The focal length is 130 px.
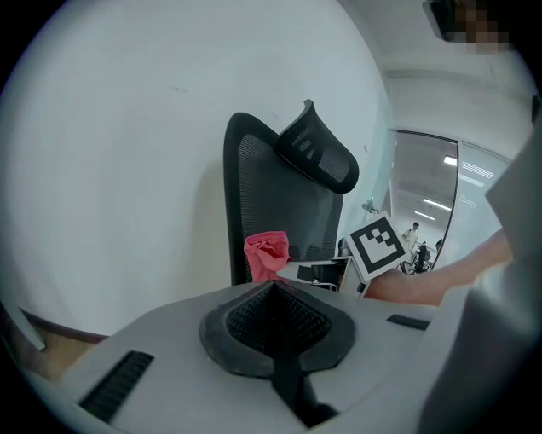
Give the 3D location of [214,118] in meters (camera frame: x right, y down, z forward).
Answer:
(-0.139, -0.242, 0.254)

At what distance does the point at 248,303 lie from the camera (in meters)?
0.073

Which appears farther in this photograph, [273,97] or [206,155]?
[273,97]

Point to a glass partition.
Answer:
[425, 204]

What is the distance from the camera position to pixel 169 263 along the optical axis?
0.281m

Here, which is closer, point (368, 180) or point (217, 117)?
point (217, 117)

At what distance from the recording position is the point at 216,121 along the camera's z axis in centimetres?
26.1

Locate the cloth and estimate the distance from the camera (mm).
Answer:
(265, 252), 196 mm

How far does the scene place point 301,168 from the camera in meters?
0.326

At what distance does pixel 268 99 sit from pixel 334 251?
60.5cm

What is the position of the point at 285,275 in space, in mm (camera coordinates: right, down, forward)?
(22, 90, 184)

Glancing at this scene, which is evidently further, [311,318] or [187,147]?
[187,147]

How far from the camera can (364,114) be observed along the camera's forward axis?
0.639 metres

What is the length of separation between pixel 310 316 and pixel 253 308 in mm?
38

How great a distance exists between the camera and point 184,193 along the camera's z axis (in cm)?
27.3

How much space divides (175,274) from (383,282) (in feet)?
1.463

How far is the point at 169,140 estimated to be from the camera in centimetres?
21.6

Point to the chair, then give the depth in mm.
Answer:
[273, 204], 295 mm

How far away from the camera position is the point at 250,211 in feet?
0.850

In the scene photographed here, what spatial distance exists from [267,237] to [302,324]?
0.145 m
